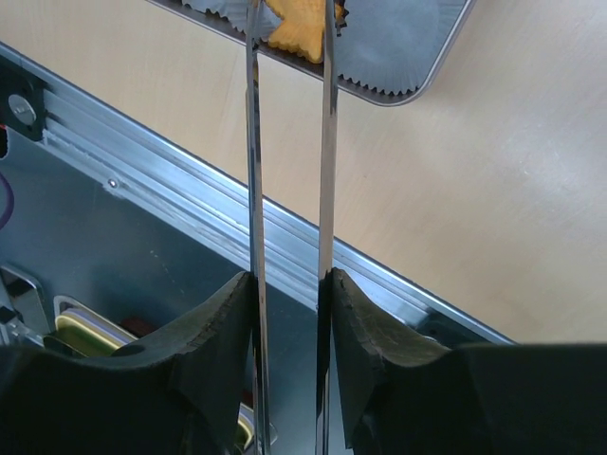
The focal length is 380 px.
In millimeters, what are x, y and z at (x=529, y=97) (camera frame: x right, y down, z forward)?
(127, -75, 209)

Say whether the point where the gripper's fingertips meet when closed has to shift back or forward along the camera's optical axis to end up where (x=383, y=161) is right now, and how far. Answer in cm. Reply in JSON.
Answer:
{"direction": "forward", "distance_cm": 11.3}

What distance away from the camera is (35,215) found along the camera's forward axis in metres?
0.467

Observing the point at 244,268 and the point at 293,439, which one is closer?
the point at 244,268

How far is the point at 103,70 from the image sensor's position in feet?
1.012

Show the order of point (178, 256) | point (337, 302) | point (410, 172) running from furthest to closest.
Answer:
point (178, 256)
point (410, 172)
point (337, 302)

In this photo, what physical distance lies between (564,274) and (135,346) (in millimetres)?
281

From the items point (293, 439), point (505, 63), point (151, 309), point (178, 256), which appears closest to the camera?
point (505, 63)

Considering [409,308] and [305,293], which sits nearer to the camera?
[409,308]

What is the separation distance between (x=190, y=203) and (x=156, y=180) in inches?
1.54

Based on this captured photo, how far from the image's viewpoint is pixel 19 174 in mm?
432

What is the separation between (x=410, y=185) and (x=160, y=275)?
30.8 centimetres

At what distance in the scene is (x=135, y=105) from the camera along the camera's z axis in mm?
316

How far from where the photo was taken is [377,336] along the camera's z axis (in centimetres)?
8.2

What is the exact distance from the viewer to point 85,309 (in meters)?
0.487

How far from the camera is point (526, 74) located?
20.3 centimetres

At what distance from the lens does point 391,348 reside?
73 millimetres

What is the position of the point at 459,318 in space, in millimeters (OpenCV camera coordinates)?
(131, 75, 316)

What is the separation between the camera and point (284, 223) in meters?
0.325

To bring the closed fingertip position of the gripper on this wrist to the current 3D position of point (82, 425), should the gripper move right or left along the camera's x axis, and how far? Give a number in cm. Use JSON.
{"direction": "left", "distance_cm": 1.9}

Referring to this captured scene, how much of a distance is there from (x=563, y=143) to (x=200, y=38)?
0.801ft

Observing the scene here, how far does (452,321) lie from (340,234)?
0.126m

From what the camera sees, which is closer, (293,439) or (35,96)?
(35,96)

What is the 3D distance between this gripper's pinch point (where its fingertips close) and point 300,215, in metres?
0.169

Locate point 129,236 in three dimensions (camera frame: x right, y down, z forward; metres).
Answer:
(-0.196, 0.007, 0.417)

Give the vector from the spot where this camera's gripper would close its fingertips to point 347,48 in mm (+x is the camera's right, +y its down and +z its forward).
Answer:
(30, -127, 72)

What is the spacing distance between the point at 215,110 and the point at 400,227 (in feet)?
0.553
